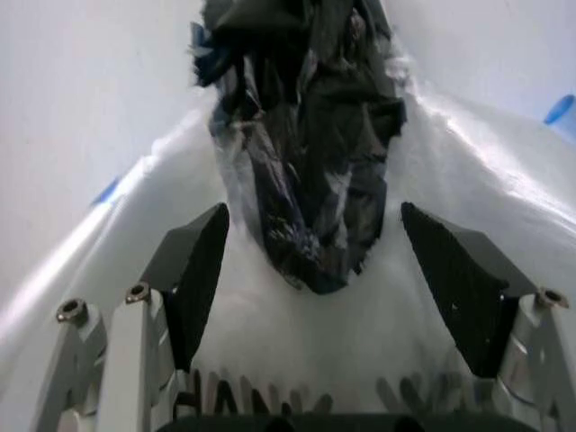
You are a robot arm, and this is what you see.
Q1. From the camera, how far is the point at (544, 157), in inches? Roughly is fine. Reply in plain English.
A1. In camera coordinates, the point at (544, 157) has a depth of 4 inches.

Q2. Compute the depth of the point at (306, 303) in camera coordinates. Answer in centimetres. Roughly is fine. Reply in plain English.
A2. The distance from the camera to the point at (306, 303) is 13 centimetres.

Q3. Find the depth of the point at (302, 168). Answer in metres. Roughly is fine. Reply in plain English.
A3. In camera coordinates, the point at (302, 168) has a depth of 0.12 metres.

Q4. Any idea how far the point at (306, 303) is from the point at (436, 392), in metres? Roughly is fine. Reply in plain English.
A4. The actual distance between the point at (306, 303) and the point at (436, 392) is close to 0.06 metres.

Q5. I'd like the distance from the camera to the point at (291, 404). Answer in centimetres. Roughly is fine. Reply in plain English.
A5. The camera sees the point at (291, 404) at a depth of 14 centimetres.

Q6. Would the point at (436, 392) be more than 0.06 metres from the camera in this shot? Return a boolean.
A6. True

